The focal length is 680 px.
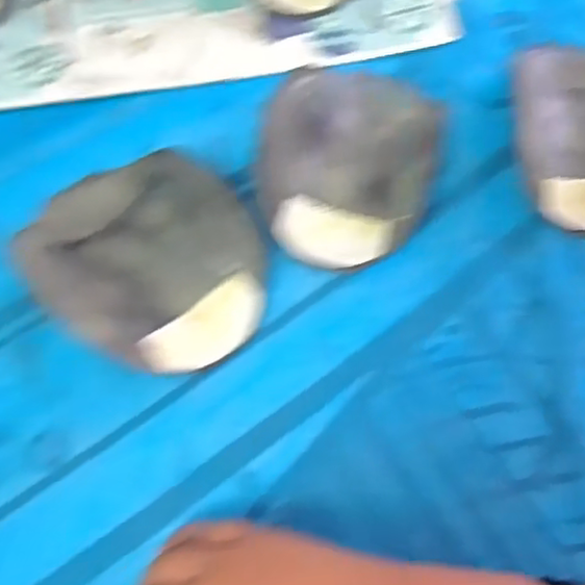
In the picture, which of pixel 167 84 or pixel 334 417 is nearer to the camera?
pixel 334 417

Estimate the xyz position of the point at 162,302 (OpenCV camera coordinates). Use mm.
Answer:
(-69, 5, 397)

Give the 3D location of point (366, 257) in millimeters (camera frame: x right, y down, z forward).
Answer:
(47, -21, 410)

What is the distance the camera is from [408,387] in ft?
1.24

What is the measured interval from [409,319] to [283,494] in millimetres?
121

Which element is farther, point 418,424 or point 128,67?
point 128,67

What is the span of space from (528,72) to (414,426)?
23.9cm

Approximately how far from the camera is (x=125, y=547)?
0.36 m

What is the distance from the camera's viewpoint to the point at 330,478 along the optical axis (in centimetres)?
36.0

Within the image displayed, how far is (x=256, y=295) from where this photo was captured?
0.40 metres

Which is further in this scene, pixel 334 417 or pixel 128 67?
pixel 128 67

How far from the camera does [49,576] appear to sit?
14.06 inches

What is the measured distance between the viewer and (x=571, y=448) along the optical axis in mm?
349

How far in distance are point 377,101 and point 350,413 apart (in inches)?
8.00

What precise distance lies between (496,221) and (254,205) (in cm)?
14.7

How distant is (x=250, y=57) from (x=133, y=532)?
0.32 meters

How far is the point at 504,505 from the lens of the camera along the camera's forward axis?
344 mm

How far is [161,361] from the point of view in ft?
1.29

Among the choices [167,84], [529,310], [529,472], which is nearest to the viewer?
[529,472]

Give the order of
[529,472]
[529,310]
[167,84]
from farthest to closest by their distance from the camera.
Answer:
1. [167,84]
2. [529,310]
3. [529,472]

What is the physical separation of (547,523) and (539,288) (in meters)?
0.13

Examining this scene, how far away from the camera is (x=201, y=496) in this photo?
365 mm

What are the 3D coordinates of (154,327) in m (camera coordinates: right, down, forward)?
(-0.073, 0.019, 0.393)
